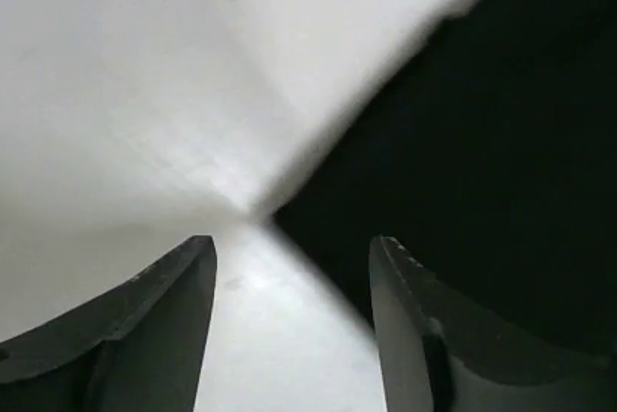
Input: Is the black garment near column 569, row 155 on the left or right of the gripper as seen in the photo?
Output: right
Input: How far ahead of your fingertips is the black garment near column 569, row 155, counting only the way the gripper faces? [centimeters]
Output: 9.9
